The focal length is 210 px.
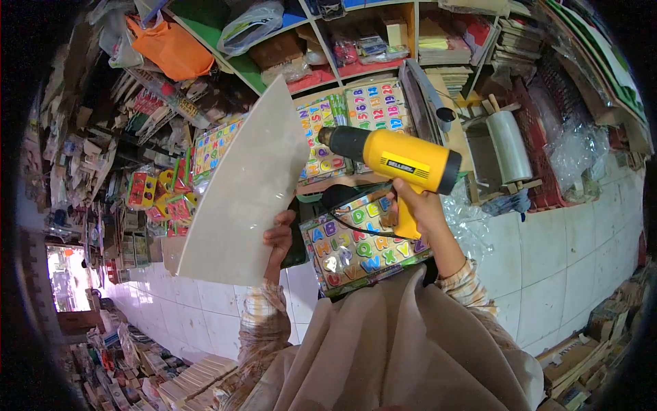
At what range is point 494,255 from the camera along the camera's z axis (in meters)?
0.773

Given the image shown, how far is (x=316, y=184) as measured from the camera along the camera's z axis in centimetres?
67.2

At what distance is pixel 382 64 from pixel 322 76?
231 mm

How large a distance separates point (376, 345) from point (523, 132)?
40.20 inches

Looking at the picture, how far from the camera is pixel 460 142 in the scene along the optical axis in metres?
0.574

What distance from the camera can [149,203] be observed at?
0.888 meters

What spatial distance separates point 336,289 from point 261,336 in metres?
0.227

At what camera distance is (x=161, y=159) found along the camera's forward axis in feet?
3.365

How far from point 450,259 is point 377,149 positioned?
0.224 meters

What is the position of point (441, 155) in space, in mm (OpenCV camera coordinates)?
(145, -74, 266)

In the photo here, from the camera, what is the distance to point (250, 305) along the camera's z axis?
0.356 metres

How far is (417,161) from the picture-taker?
27.8 centimetres

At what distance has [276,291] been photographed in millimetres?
365

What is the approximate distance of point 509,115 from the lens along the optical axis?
55.6cm

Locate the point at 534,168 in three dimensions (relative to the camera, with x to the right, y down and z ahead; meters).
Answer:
(0.870, -0.174, 0.618)

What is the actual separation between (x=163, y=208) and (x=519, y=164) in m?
1.815

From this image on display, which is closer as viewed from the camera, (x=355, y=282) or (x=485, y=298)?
(x=485, y=298)

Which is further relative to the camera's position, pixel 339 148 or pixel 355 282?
pixel 355 282

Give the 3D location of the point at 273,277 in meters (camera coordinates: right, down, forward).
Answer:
(-0.125, 0.136, 0.379)

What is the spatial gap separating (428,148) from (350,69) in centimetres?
58.8
